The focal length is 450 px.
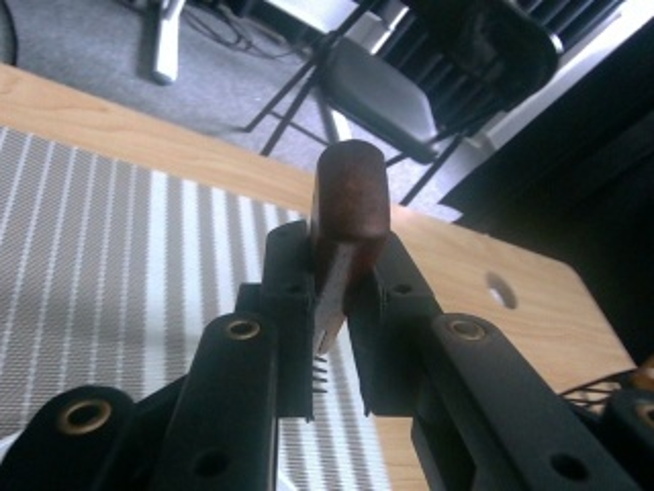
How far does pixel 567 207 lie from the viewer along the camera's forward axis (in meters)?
1.586

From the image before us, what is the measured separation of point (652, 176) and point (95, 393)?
1739mm

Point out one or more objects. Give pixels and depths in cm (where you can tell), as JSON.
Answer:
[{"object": "brown wooden handle", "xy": [348, 201], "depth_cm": 7.8}, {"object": "metal tines", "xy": [319, 373]}]

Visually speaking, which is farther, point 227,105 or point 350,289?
point 227,105

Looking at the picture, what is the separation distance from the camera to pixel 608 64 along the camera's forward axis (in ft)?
4.606

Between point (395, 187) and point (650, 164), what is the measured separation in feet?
2.564

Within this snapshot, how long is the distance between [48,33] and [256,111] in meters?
0.682

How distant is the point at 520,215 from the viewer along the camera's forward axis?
63.44 inches

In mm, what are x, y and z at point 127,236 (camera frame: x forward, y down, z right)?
(258, -6, -120)

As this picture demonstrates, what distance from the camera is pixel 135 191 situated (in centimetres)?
28.2

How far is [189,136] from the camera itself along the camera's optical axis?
0.348m

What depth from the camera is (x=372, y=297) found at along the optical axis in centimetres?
8.4

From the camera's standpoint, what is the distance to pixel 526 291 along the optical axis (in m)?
0.553

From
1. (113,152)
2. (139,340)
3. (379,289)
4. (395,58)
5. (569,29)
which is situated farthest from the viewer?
(569,29)

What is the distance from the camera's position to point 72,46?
1224mm

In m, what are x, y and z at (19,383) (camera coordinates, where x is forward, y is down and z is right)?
(0.181, 0.060, -0.134)

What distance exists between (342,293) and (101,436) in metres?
0.053

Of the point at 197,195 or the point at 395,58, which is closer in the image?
the point at 197,195
